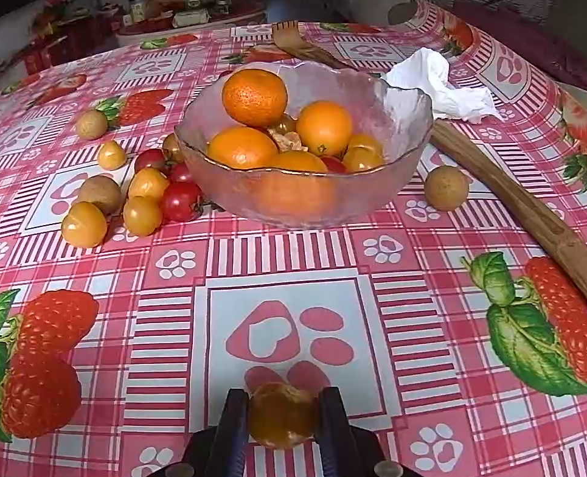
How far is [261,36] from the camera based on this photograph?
0.449 meters

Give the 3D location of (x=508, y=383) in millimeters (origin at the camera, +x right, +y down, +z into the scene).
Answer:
(88, 54, 125)

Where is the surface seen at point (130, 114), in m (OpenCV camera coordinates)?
(-0.139, -0.114, 0.295)

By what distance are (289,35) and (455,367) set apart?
408 millimetres

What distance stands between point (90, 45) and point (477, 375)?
3.783 metres

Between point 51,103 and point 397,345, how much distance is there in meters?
0.432

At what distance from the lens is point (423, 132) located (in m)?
0.161

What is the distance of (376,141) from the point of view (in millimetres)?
209

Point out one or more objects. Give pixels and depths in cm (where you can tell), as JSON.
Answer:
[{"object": "tissue", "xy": [437, 81], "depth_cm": 24.3}, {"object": "bowl", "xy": [412, 135]}, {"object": "peeled fruit", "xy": [283, 421], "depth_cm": 10.5}, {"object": "wooden stick", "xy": [552, 239], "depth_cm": 17.2}]

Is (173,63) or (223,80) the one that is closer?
(223,80)

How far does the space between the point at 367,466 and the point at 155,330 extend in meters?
0.103

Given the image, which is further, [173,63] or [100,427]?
[173,63]

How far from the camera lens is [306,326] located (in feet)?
0.477

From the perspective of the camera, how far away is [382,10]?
131.9 cm

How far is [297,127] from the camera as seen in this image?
210 millimetres

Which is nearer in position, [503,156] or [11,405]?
[11,405]

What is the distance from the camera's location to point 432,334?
0.142m

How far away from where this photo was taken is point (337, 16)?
2.682 m
